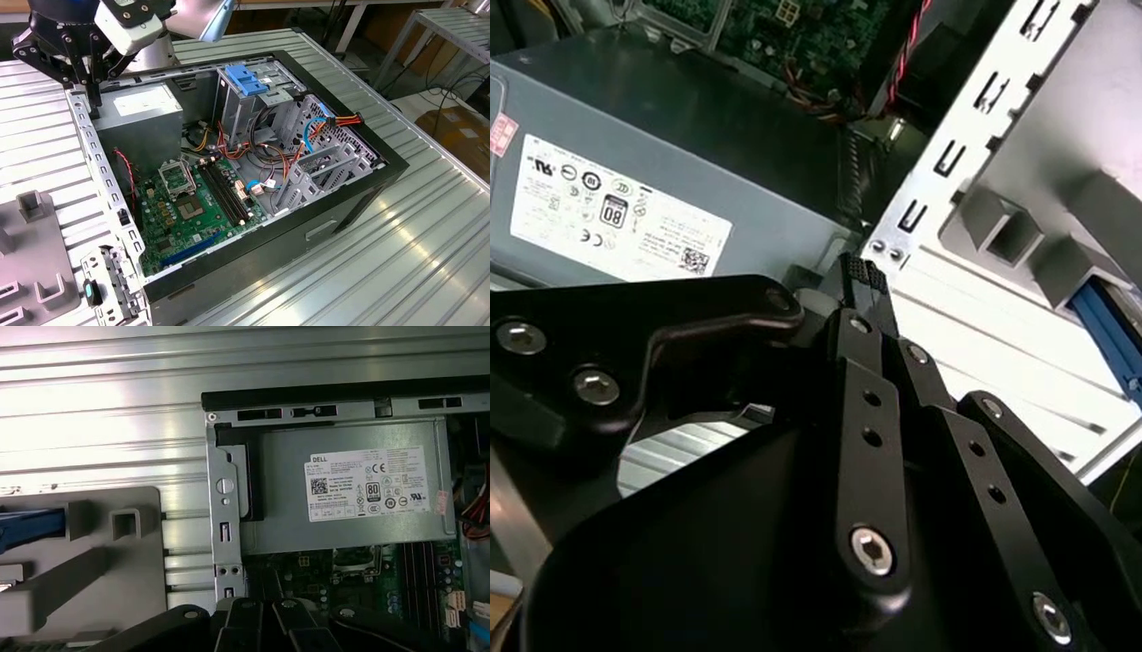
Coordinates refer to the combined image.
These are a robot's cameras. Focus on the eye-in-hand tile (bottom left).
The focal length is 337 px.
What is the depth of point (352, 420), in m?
0.208
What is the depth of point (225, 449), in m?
0.199
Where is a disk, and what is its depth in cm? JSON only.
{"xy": [13, 529], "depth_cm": 25.5}
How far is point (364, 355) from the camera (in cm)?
37.9
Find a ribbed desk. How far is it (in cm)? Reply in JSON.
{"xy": [226, 346], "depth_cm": 37.8}
